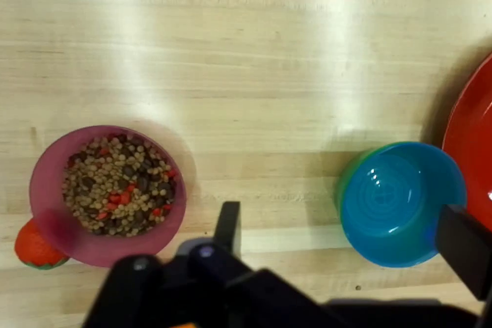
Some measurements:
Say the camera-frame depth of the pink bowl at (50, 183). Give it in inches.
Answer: 11.6 in
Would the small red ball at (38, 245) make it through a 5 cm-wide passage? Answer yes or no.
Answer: Yes
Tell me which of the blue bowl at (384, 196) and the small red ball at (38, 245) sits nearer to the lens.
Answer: The small red ball
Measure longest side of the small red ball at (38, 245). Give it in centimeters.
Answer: 4.1 cm
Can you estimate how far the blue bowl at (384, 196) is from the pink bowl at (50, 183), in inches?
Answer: 11.9 in
